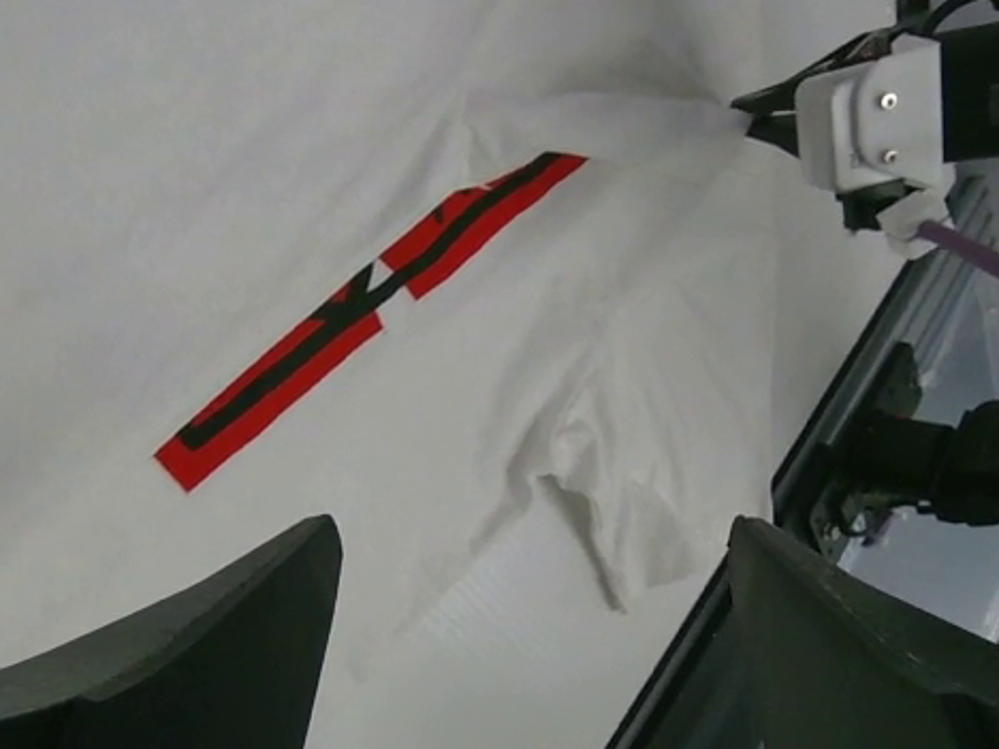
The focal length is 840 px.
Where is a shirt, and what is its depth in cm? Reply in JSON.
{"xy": [280, 165], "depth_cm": 29.9}
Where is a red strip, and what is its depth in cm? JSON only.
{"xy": [366, 312], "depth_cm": 33.6}
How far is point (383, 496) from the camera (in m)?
0.36
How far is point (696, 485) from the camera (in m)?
0.53
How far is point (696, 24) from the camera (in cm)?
44.7
